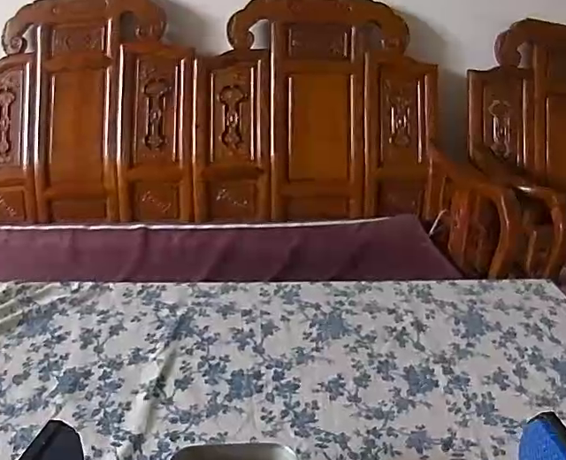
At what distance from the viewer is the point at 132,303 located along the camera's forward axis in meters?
0.854

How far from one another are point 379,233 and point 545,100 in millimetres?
704

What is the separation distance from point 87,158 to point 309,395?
1135 millimetres

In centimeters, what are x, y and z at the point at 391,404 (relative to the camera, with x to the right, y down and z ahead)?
(13.2, 21.3, 63.3)

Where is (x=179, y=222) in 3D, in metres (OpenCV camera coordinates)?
(-0.290, -0.023, 1.518)

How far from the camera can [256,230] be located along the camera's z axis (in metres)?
1.450

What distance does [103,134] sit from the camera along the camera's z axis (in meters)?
1.509

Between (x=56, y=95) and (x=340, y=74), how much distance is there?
2.738 ft

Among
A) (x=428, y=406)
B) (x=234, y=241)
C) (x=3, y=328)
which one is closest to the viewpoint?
(x=428, y=406)

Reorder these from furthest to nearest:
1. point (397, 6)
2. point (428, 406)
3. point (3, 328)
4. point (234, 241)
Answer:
point (397, 6)
point (234, 241)
point (3, 328)
point (428, 406)

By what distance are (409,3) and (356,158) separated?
0.509 m

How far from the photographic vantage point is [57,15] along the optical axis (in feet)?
4.709

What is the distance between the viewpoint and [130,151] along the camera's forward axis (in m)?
1.518

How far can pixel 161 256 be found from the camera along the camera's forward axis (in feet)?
4.221

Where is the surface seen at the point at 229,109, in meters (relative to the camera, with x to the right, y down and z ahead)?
(-0.152, -0.344, 1.518)

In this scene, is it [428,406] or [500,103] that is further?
[500,103]

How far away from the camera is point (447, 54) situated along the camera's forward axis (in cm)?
155.4

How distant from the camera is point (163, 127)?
4.969ft

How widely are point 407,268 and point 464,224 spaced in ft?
0.588

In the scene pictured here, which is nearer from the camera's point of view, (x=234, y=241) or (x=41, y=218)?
(x=234, y=241)

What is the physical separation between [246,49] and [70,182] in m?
0.641

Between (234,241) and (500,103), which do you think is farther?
(500,103)

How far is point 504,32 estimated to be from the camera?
4.924 feet
